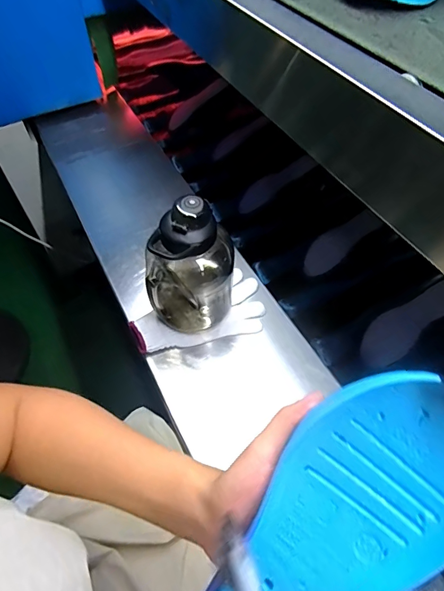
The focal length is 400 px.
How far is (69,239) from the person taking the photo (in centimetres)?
121.9

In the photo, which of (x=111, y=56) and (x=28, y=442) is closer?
(x=28, y=442)

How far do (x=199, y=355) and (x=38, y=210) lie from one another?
0.708m

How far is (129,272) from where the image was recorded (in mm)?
709

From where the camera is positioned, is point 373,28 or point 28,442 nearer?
point 28,442

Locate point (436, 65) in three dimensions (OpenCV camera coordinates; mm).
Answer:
(189, -204, 340)

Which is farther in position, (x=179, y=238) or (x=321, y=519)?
(x=179, y=238)

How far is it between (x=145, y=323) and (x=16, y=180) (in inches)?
24.83

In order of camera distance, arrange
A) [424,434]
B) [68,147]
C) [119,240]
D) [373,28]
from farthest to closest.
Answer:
[68,147]
[119,240]
[373,28]
[424,434]

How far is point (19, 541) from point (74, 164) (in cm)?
76.6

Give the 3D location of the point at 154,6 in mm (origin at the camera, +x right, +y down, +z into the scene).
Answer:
(-103, -444, 573)

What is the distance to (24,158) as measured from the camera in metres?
0.941

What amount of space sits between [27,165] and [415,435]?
1.022 m

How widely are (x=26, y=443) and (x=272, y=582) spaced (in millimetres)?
194

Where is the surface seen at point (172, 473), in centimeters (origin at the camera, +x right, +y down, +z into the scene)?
(-3.3, 11.7, 27.9)

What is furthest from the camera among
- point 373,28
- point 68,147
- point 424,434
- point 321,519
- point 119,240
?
point 68,147

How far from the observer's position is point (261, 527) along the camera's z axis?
0.802 ft

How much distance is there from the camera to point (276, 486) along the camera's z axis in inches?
9.65

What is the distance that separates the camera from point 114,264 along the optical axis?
0.714m

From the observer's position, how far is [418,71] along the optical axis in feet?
1.106

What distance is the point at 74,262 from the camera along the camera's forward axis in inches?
50.26

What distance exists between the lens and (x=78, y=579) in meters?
0.263

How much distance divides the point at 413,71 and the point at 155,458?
1.244 ft
